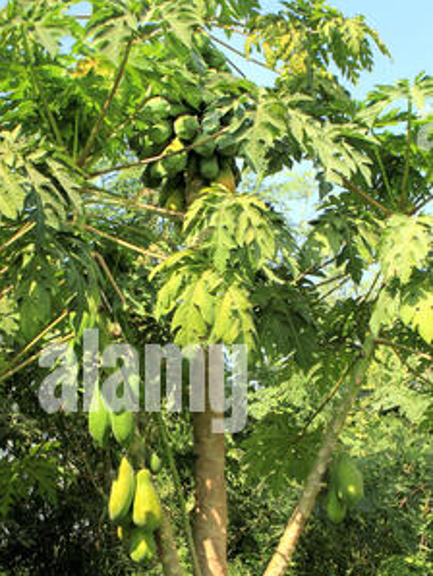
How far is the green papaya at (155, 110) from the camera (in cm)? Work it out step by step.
Edges: (142, 110), (171, 110)
Physical size ~ 10.4 cm
Size in pixels = 171 - 142 = 29 px
Focal length ~ 820 px
Depth = focal length * physical size / size in pixels = 820 * 10.4 / 29 = 294.1 cm
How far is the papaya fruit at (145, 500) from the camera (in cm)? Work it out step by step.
Edges: (147, 469), (147, 530)
Physical size ~ 19.5 cm
Size in pixels = 530 - 469 = 61 px
Depth = focal length * physical size / size in pixels = 820 * 19.5 / 61 = 262.1 cm
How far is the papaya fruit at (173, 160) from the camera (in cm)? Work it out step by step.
Edges: (173, 139), (173, 176)
Physical size ~ 13.7 cm
Size in pixels = 176 - 139 = 37 px
Depth = focal length * physical size / size in pixels = 820 * 13.7 / 37 = 303.6 cm
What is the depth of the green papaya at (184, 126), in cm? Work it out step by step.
Edges: (186, 114), (186, 142)
Physical size ~ 10.1 cm
Size in pixels = 142 - 114 = 28 px
Depth = focal length * physical size / size in pixels = 820 * 10.1 / 28 = 295.8 cm
